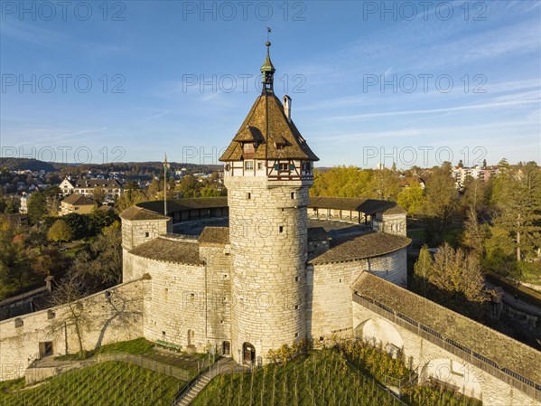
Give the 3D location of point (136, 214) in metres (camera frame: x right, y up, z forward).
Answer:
(-10.93, -0.96, 28.56)

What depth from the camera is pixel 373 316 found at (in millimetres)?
21711

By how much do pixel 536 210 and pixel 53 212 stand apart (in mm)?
84444

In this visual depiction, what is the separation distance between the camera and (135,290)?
85.6ft

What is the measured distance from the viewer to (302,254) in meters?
21.5

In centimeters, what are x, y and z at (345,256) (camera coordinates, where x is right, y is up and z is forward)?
(495, -351, 2301)

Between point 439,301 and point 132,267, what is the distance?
24.7 m

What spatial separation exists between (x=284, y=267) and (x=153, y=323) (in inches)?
461

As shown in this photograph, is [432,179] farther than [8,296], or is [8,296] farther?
[432,179]

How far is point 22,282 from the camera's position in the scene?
39.1m

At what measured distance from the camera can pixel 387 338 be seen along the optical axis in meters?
22.1

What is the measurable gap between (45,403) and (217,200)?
85.2 feet

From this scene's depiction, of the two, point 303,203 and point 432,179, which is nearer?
point 303,203

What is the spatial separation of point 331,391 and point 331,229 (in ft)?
61.1

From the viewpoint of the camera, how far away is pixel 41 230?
5608cm

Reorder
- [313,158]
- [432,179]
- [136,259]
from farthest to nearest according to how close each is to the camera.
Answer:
[432,179] → [136,259] → [313,158]

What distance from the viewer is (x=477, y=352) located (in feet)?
56.3

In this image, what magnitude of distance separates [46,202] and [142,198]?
94.6 feet

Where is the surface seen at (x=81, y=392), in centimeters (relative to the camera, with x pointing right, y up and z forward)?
(-1115, -1120, 2063)

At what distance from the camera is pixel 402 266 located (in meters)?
28.0

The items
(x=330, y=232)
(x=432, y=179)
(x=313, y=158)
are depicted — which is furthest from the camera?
(x=432, y=179)

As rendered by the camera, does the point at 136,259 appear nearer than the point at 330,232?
Yes

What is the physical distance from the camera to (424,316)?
19.9 metres
